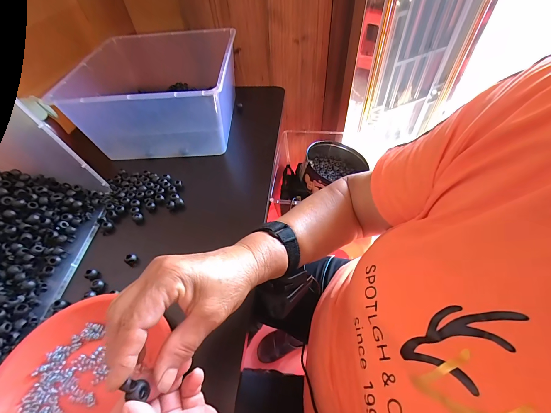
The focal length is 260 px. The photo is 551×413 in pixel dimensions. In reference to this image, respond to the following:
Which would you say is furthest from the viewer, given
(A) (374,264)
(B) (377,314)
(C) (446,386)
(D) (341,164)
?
(D) (341,164)

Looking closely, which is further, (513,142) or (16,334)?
(16,334)

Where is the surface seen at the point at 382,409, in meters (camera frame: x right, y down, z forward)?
(0.079, 0.150, 0.192)

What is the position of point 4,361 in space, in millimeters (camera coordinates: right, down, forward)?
(-301, 173, 289)

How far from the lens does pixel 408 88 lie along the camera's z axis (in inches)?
33.13

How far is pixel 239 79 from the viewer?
75.4cm

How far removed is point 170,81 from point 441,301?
76.6 cm

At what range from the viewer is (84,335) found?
31.8 centimetres

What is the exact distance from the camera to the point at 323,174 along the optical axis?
2.585ft

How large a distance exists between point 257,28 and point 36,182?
1.934ft

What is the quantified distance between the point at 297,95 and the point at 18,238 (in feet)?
2.573

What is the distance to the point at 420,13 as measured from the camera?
0.647 meters

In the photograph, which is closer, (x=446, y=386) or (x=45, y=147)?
(x=446, y=386)

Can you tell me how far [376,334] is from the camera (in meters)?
0.213

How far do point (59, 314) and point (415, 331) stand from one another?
38.9 cm

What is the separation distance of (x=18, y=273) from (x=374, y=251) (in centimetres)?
46.8

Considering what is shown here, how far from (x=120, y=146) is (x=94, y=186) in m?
0.102

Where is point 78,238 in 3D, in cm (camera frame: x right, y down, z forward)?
(-31.3, 5.0, 41.4)

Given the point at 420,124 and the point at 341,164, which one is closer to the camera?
the point at 341,164

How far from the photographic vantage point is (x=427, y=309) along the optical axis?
188 mm

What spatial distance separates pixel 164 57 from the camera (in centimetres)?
64.1

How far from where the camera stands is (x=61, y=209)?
421mm

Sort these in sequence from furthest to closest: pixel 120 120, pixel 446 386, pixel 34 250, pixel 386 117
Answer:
pixel 386 117
pixel 120 120
pixel 34 250
pixel 446 386
